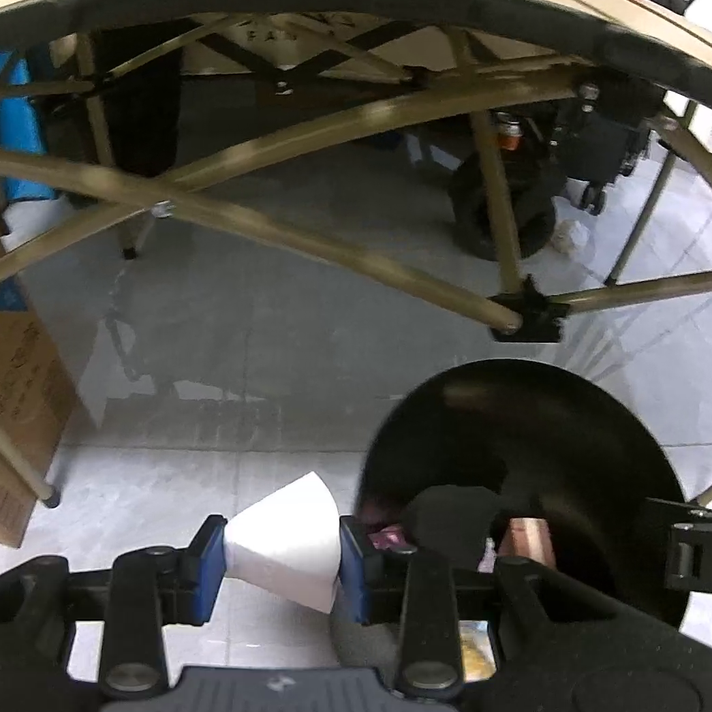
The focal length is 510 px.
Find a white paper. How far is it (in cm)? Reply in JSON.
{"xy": [285, 542], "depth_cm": 14.4}
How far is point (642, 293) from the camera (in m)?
0.25
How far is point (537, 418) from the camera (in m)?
0.34
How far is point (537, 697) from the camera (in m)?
0.05
